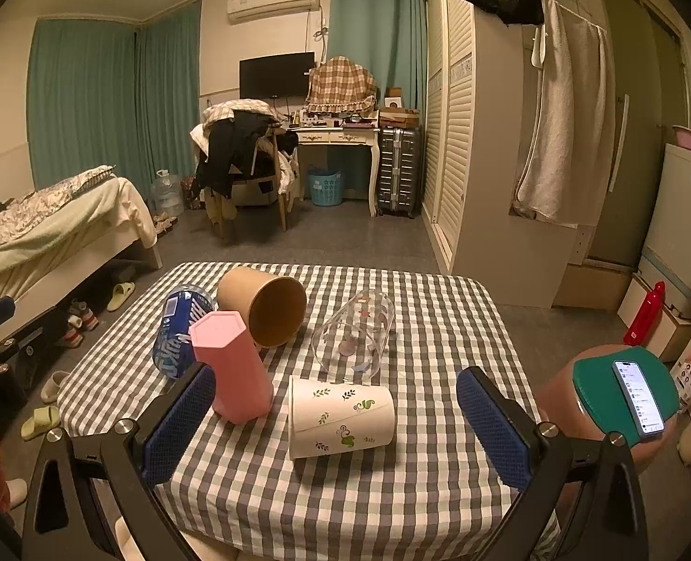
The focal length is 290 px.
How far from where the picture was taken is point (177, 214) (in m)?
2.42

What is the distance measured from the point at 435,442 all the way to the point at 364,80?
102.14 inches

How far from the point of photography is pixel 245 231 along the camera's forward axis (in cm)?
205.4

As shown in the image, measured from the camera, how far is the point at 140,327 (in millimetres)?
352

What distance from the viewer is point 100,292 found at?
4.214ft

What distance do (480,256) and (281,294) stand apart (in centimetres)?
106.4

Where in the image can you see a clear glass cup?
[354, 338]

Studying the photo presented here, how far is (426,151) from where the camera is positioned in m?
2.22

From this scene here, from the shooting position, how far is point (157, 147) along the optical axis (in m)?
2.72

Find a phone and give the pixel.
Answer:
[629, 394]

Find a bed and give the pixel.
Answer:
(46,239)

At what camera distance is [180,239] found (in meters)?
1.94

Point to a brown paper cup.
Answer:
(263,305)

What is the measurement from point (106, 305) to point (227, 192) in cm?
101.8

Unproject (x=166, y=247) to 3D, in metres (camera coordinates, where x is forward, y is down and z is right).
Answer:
(1.819, -0.241, -1.302)

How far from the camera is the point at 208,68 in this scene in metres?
2.18

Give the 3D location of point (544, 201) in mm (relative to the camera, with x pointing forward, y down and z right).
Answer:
(952, -322, 817)

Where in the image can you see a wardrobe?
(479,131)

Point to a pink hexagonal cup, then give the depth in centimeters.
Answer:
[232, 366], 21.6 centimeters

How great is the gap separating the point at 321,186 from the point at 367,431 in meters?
2.44

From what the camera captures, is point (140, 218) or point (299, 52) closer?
point (140, 218)

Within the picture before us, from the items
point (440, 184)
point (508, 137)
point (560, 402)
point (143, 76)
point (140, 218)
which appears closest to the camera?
point (560, 402)

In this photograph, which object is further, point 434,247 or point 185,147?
point 185,147
